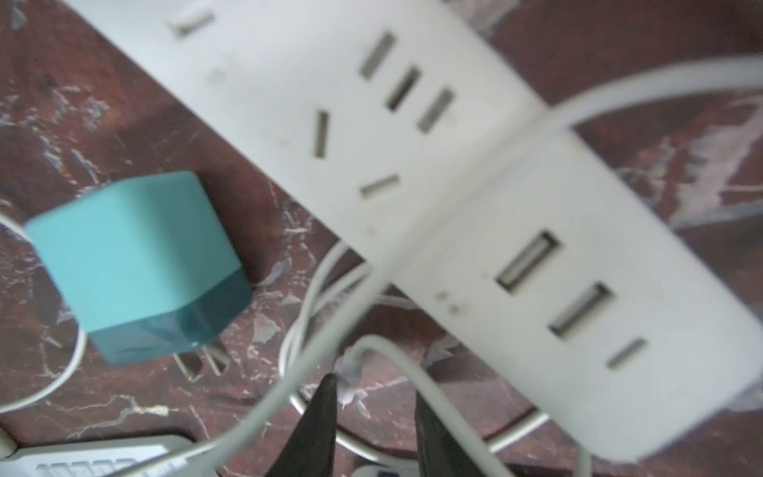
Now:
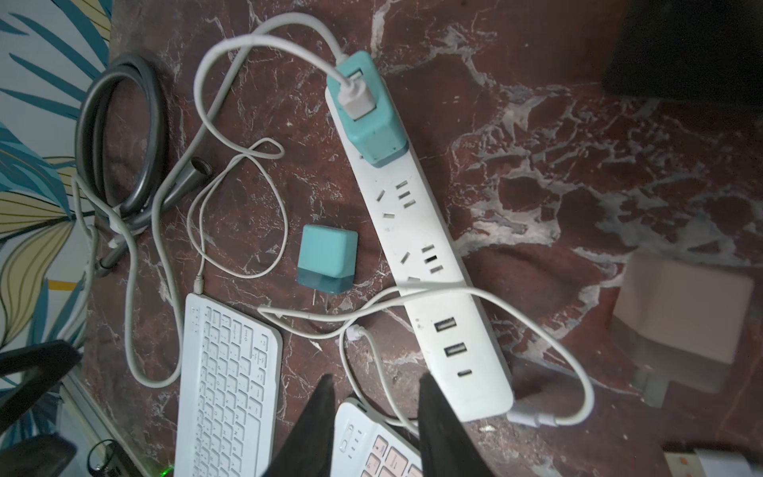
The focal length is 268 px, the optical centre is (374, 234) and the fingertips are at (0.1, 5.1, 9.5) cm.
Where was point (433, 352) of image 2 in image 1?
[521, 348]
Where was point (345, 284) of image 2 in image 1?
[234, 295]
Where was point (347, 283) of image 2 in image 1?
[236, 290]
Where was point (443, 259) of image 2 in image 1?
[446, 71]
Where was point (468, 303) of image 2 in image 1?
[575, 154]
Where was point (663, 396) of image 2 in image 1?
out of view
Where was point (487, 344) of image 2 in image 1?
[664, 242]
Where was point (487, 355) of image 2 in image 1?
[674, 278]
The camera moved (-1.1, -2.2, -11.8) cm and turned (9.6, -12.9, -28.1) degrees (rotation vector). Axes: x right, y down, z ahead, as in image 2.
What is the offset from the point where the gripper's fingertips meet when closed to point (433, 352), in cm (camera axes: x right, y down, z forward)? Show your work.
Match in image 1: (521, 348)
Lens distortion: small
With the camera's turn undone = (521, 348) rotated by (-9.6, 12.9, 28.1) degrees = (525, 519)
Parallax in y = 519 − 352 = 167 px
Pixels from centre = 519 − 234 = 285 px
Depth = (focal length × move down − pixels from centre × move ahead) ÷ parallax = (268 × (-2.2) − 285 × (-11.8)) ÷ 167 = (-589.6 − (-3363)) ÷ 167 = 2773.4 ÷ 167 = 16.6 cm
Right of the camera ≈ 3.7 cm
Down from the camera ≈ 6.8 cm
Offset = (right, down, depth) − fingertips = (3.7, 6.8, 16.6) − (0.1, 5.1, 9.5) = (3.6, 1.7, 7.1) cm
Between the fingers? no
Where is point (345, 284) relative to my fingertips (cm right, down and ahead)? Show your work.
Match in image 1: (234, 295)
Lens distortion: small
With the camera's turn undone = (234, 295) rotated by (-9.6, 12.9, 28.1) degrees = (278, 278)
Parallax in x = 278 − 345 = -67 px
Pixels from centre = 278 − 374 = -96 px
Depth = (focal length × move right − pixels from centre × move ahead) ÷ parallax = (268 × (-1.1) − (-96) × (-11.8)) ÷ (-67) = (-294.8 − 1132.8) ÷ (-67) = -1427.6 ÷ (-67) = 21.3 cm
Right of the camera ≈ -2.3 cm
Down from the camera ≈ 3.7 cm
Offset = (right, down, depth) − fingertips = (-2.3, 3.7, 21.3) − (0.1, 5.1, 9.5) = (-2.4, -1.4, 11.8) cm
Between the fingers? no
